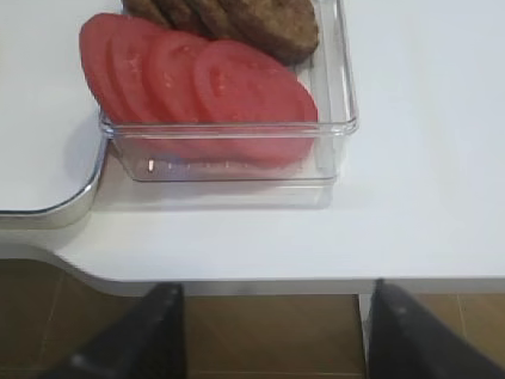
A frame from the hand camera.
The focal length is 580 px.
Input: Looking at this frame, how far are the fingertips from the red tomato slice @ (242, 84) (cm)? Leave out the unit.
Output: 24
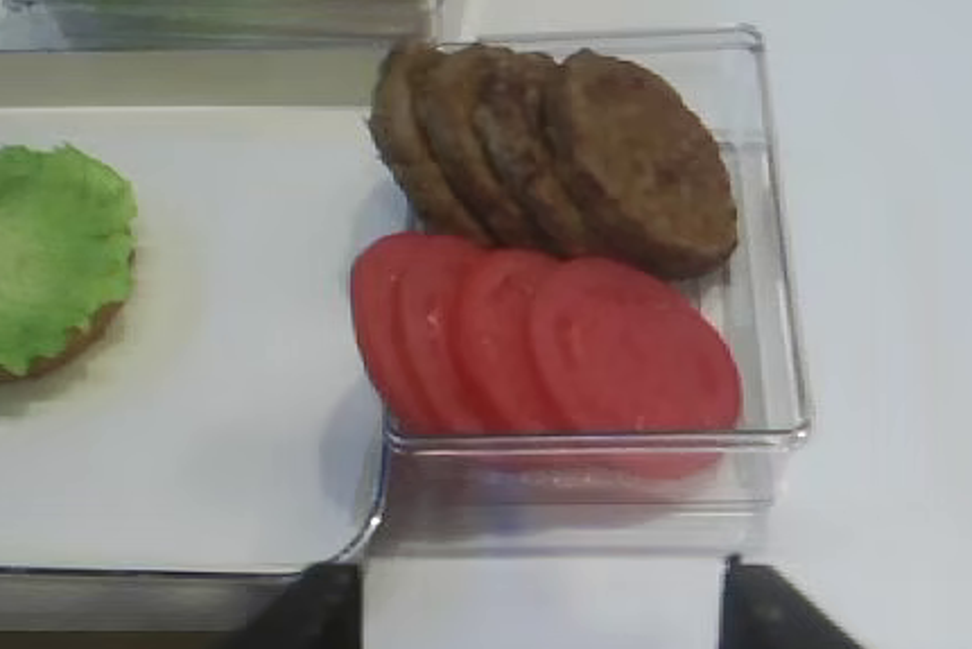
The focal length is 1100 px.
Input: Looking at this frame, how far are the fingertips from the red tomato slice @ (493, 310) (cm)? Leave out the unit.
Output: 25
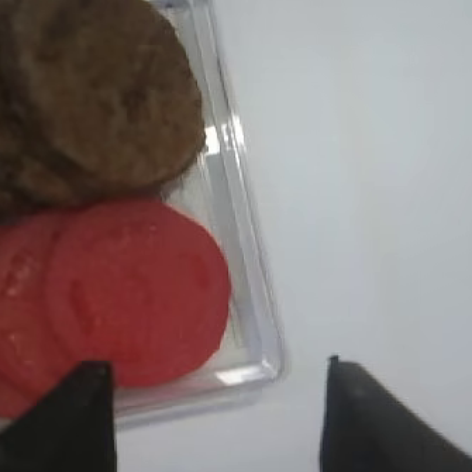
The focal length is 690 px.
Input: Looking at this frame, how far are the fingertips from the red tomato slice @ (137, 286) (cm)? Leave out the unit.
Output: 17
